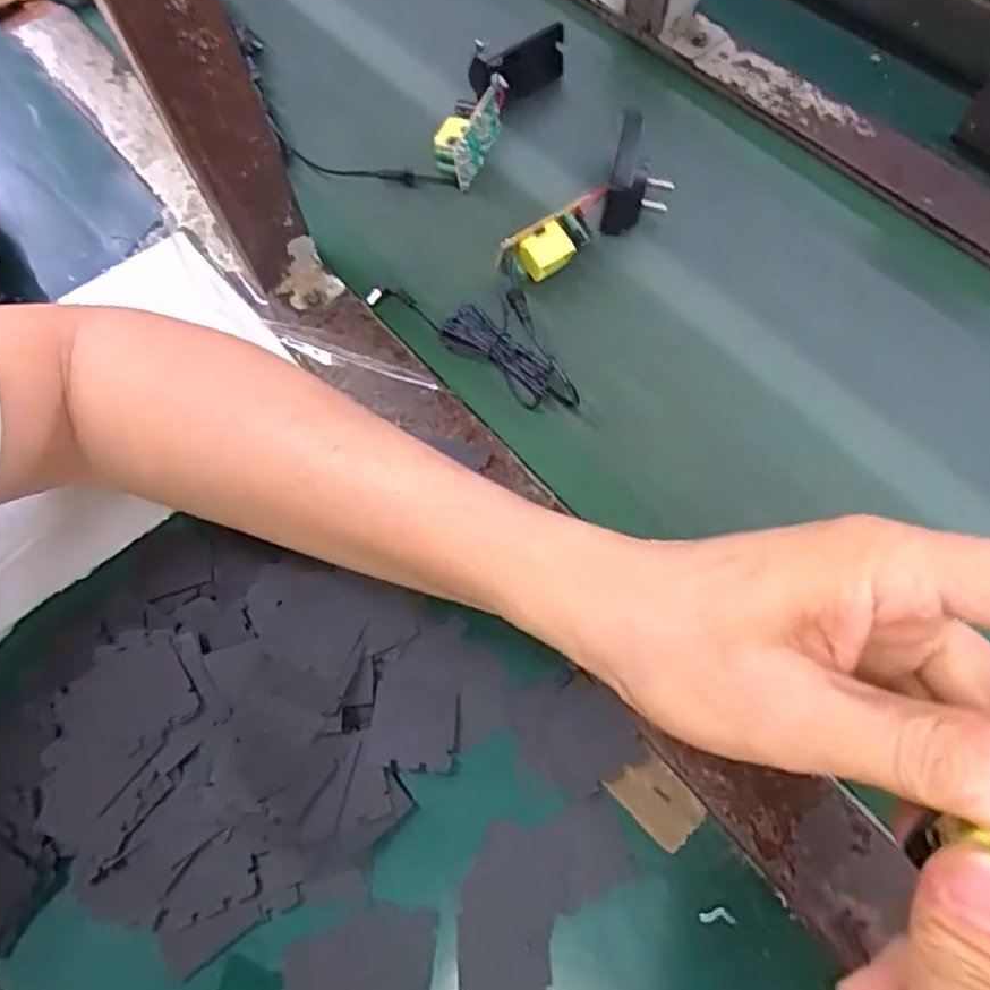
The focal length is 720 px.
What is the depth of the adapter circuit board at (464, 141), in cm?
47.4
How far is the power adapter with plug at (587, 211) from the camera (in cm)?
43.3
